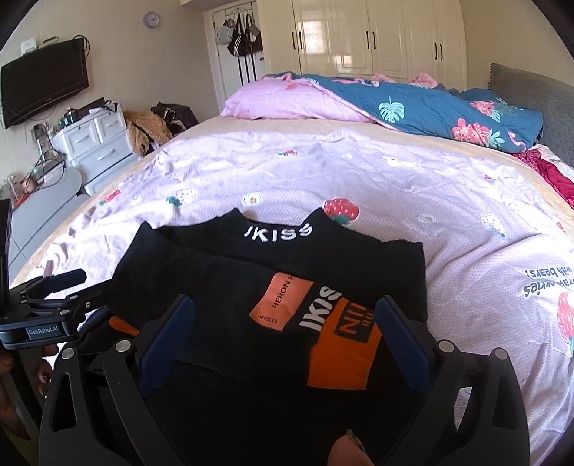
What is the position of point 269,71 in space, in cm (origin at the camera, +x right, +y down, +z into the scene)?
(-19.0, -184.9, 212.6)

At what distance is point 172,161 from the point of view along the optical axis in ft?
1.986

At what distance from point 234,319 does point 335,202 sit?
0.241 metres

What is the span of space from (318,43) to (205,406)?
9.103ft

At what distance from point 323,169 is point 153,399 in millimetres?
476

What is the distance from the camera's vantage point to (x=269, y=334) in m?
0.188

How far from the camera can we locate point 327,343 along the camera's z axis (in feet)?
0.566

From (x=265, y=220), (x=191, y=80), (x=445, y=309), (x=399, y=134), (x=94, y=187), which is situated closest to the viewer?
(x=445, y=309)

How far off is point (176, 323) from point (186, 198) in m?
0.378

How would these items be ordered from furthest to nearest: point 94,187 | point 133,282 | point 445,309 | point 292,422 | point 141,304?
point 94,187
point 133,282
point 141,304
point 445,309
point 292,422

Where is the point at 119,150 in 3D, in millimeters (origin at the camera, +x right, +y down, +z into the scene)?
(-1195, -596, 1218)

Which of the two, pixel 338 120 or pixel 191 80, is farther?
pixel 191 80

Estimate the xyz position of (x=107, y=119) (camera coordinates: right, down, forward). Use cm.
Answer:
(-123.7, -79.2, 105.6)

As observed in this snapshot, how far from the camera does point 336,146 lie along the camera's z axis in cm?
57.8

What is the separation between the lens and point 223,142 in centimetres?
61.0

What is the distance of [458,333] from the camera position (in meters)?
0.164

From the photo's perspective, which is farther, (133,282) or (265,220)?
(265,220)

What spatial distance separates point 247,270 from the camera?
0.818ft

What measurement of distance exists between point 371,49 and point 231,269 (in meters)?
2.658

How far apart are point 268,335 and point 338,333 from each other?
0.062m

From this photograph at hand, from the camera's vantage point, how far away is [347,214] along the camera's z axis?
338 millimetres

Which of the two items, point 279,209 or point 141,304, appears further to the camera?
point 279,209

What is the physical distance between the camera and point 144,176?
561mm
